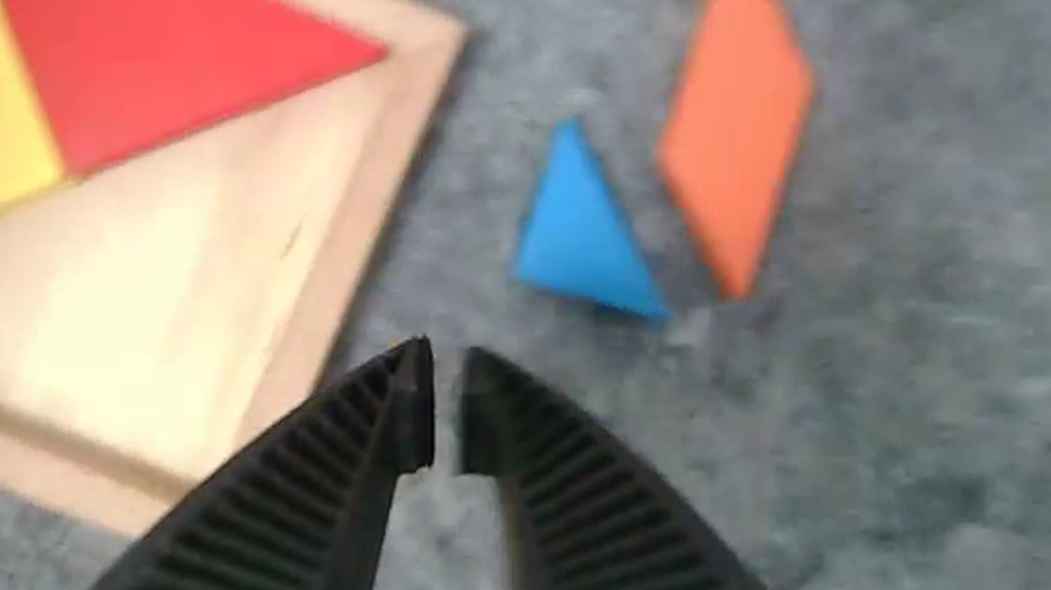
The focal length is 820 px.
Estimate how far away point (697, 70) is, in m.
0.171
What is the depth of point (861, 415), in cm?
18.4
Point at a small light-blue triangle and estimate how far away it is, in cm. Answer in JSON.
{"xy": [582, 229], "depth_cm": 17.1}
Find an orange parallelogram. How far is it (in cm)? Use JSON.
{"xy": [737, 110], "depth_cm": 17.2}
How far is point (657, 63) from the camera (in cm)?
18.0
